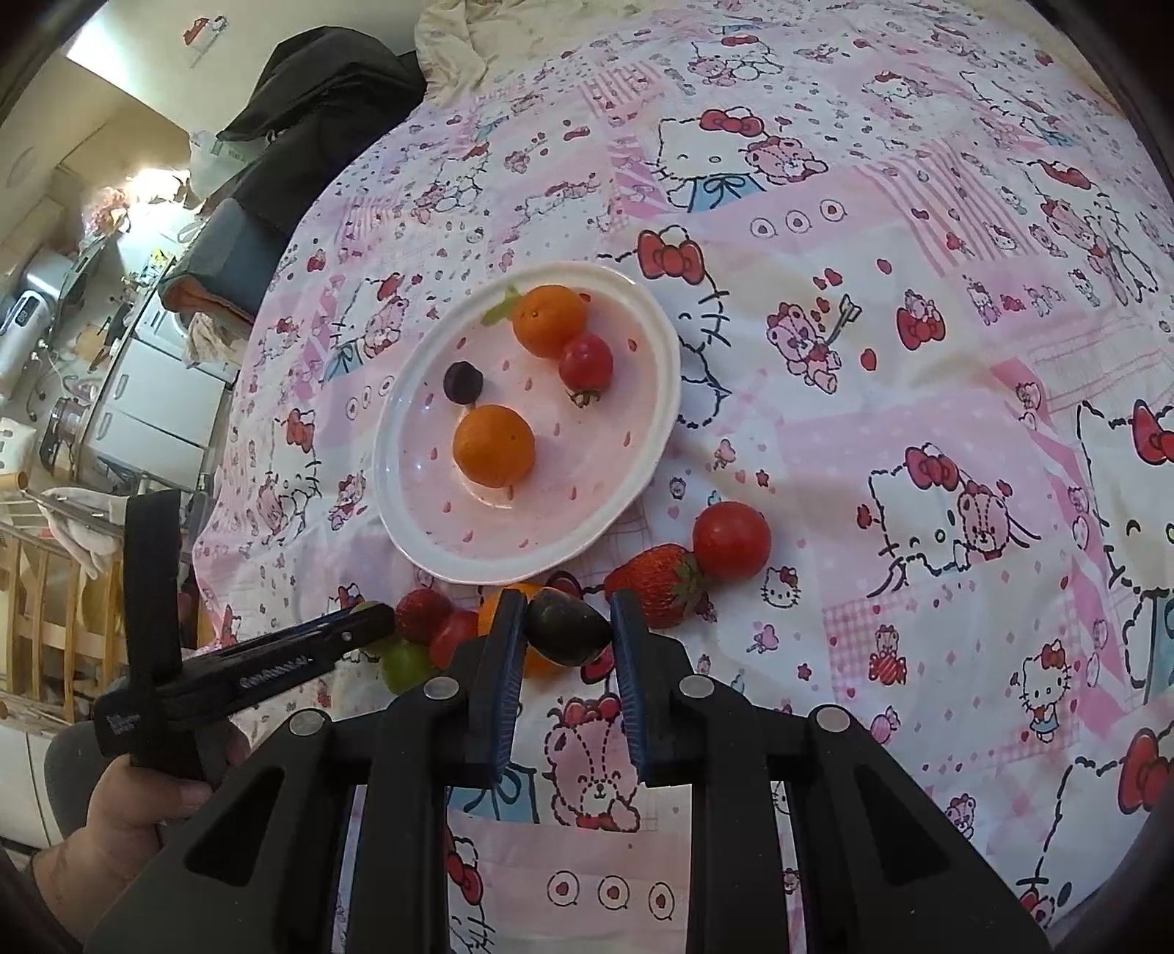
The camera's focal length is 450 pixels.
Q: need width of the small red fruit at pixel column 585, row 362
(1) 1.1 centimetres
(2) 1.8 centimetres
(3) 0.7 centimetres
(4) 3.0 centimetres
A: (4) 3.0 centimetres
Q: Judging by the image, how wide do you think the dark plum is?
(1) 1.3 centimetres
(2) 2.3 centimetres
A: (2) 2.3 centimetres
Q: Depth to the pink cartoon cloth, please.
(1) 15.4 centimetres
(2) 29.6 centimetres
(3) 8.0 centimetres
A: (1) 15.4 centimetres
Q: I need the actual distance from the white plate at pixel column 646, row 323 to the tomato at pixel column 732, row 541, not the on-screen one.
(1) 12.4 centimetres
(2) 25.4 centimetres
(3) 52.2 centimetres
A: (1) 12.4 centimetres
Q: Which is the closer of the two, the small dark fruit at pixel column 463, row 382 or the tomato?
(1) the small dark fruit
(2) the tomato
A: (2) the tomato
